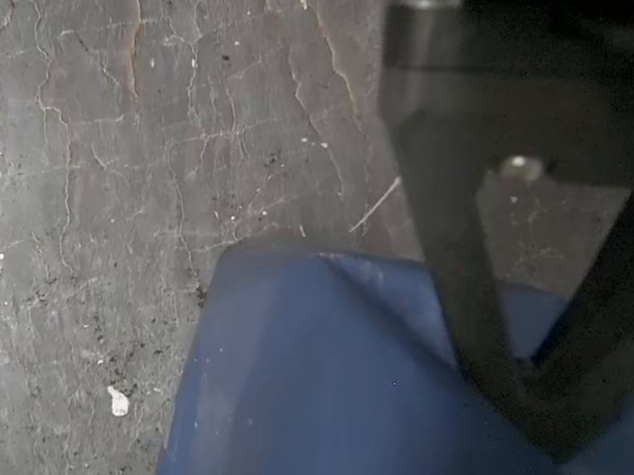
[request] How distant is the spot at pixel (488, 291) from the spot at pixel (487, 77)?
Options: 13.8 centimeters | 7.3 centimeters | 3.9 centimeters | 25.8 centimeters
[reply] 3.9 centimeters
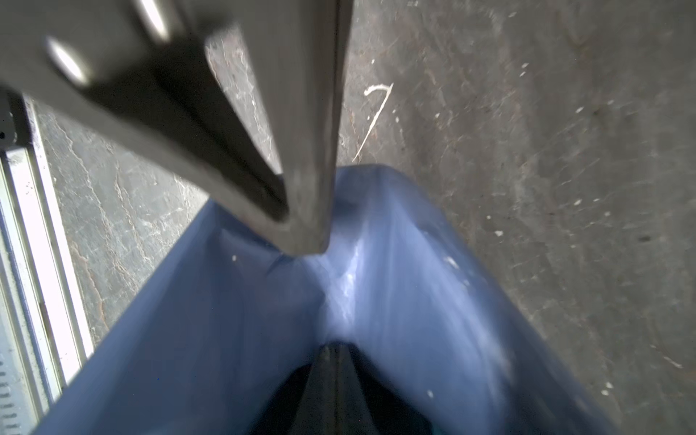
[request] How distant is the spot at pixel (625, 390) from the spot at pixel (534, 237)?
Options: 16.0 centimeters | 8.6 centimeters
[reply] 16.0 centimeters
